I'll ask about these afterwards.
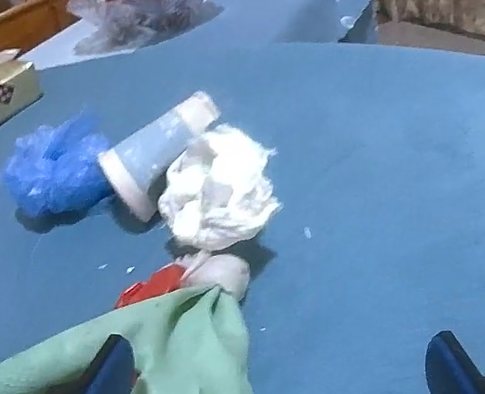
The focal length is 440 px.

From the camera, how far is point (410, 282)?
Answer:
20.6 cm
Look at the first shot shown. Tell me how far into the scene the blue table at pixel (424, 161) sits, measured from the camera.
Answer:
27.9 cm
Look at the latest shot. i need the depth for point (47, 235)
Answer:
29.6 cm
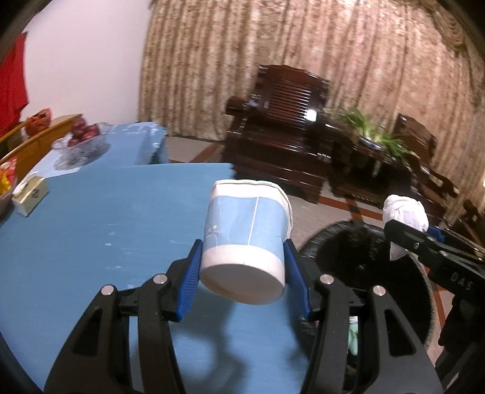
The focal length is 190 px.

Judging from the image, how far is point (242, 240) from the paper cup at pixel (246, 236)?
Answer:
0.3 cm
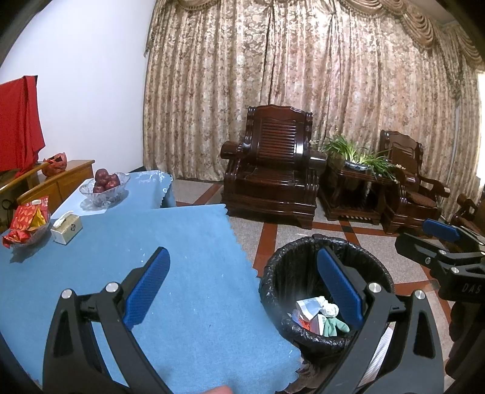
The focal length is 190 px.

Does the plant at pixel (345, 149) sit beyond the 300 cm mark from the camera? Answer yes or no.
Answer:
no
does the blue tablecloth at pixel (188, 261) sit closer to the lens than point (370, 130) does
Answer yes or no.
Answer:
yes
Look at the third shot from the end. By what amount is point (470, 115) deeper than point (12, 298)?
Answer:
6.2 cm
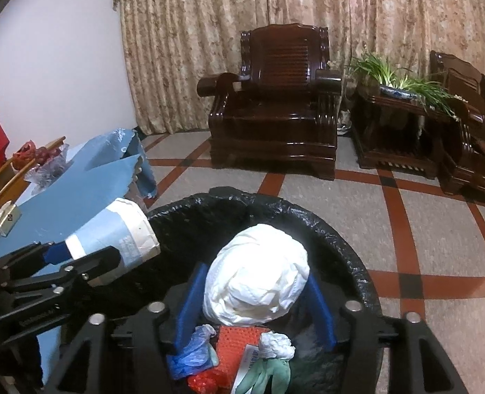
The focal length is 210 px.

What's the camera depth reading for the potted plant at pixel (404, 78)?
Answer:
93.9 cm
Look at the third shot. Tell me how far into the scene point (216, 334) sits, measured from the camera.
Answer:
26.9 cm
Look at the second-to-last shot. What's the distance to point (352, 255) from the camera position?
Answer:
46.2 cm
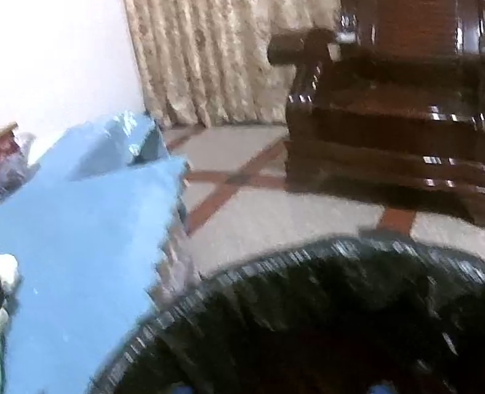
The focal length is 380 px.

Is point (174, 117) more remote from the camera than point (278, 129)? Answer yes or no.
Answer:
yes
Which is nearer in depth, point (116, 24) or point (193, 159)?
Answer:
point (193, 159)
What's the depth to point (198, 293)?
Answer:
27.7 cm
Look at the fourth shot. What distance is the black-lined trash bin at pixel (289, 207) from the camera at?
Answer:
25.0 cm
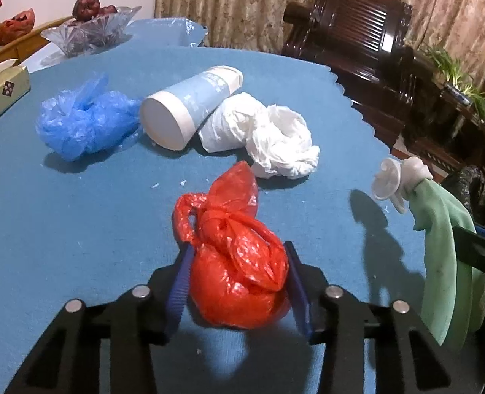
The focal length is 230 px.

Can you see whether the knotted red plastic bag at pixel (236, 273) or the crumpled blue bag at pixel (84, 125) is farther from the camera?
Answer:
the crumpled blue bag
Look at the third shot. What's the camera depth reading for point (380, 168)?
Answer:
144.3 cm
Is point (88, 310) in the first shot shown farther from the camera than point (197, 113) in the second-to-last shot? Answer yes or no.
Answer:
no
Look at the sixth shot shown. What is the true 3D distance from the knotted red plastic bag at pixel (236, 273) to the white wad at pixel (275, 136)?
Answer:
10.1 cm
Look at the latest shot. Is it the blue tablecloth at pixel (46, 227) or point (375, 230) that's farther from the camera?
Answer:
point (375, 230)
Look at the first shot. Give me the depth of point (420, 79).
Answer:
36.1 cm
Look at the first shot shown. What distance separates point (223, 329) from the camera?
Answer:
17.2 cm
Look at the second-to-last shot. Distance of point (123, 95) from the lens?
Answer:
256.6 cm
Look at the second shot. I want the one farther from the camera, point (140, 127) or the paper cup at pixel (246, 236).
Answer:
point (140, 127)
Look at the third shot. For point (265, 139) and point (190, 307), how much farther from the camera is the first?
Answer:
159.8 cm
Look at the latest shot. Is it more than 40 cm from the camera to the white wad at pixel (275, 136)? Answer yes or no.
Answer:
no
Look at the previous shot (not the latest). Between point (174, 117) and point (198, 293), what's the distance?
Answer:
255.9 cm
